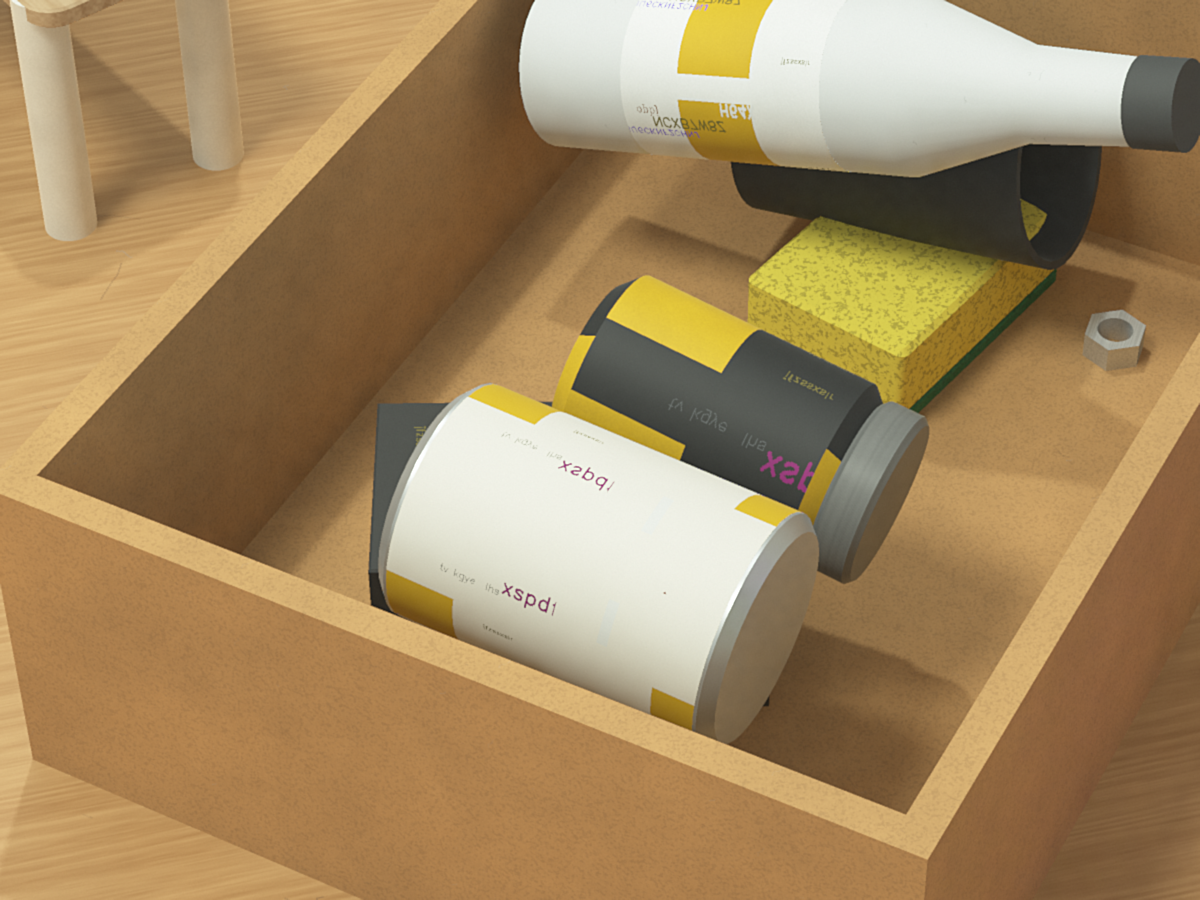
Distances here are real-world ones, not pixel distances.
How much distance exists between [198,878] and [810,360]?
0.800 ft

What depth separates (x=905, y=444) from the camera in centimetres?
103.0

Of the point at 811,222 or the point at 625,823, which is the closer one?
the point at 625,823

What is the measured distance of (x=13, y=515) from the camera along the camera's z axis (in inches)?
39.56

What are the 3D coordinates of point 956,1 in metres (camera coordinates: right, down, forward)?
(0.126, -0.159, 1.225)

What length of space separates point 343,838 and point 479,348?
0.25 meters

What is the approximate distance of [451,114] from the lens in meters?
1.18

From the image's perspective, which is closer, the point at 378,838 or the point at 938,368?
the point at 378,838

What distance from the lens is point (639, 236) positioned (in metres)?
1.26

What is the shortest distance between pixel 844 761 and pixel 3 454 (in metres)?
0.32

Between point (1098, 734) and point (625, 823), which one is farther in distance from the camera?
point (1098, 734)

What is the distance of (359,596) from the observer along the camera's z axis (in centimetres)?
113.2

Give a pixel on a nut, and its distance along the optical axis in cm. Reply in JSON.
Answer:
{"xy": [1114, 330], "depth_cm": 121.7}

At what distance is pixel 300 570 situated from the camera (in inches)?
44.93

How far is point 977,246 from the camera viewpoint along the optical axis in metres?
1.18

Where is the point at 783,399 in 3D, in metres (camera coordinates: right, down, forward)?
(0.055, -0.015, 1.032)

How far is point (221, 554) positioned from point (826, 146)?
270 mm

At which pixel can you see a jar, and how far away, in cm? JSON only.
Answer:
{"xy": [748, 414], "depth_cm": 103.0}

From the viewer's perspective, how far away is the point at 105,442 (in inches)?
40.86
